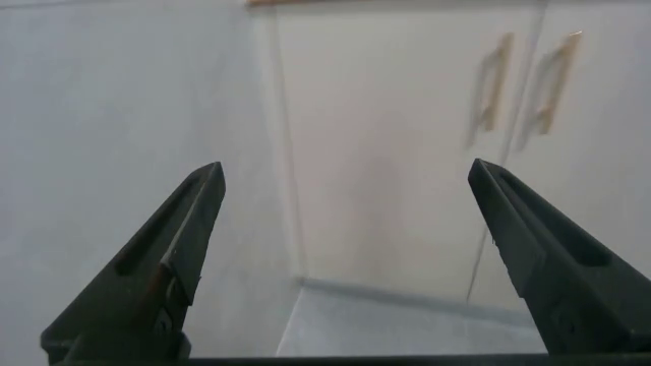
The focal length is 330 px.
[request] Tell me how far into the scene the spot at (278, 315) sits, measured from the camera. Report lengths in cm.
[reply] 76.4 cm
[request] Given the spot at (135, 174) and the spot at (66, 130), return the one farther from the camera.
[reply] the spot at (135, 174)
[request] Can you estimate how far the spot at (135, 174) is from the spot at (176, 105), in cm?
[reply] 9.3 cm
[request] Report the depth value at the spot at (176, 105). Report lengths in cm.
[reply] 38.8 cm
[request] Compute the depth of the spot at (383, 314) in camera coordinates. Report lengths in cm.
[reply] 88.3 cm
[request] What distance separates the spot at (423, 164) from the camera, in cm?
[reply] 59.4 cm
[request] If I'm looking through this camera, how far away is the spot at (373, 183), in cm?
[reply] 63.5 cm
